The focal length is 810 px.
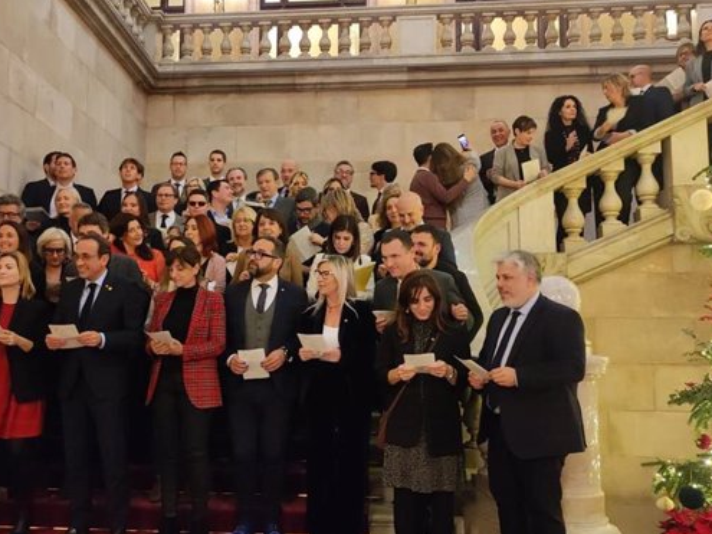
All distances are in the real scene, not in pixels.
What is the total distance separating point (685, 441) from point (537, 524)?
2810mm

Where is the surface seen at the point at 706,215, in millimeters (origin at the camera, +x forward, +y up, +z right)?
(5984, 375, 2540)

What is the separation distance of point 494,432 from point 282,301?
4.38 feet

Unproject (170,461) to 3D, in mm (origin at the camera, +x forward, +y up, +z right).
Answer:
(4300, -1032, -986)

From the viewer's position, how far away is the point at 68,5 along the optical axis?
8906mm

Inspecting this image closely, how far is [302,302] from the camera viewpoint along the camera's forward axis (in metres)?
4.52

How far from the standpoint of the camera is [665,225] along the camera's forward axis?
6054 mm

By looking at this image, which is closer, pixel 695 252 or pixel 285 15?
pixel 695 252

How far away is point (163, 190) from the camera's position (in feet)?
21.9

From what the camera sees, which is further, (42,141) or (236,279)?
(42,141)

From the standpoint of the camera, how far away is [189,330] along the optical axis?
4392mm

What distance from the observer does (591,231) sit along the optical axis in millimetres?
7752

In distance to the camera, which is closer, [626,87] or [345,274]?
[345,274]

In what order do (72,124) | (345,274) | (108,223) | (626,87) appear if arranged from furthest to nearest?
1. (72,124)
2. (626,87)
3. (108,223)
4. (345,274)

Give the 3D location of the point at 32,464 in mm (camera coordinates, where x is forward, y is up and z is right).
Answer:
(4520, -1106, -1817)

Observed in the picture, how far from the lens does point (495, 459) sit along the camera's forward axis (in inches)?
152

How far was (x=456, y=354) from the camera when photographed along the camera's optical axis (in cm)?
404

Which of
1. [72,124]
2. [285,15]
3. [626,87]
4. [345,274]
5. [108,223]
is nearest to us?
[345,274]

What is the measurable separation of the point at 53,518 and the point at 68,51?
19.3ft

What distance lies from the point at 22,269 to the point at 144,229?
1212 mm

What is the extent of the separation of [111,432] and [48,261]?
122 cm

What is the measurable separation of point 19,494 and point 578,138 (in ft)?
17.3

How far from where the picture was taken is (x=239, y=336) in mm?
4463
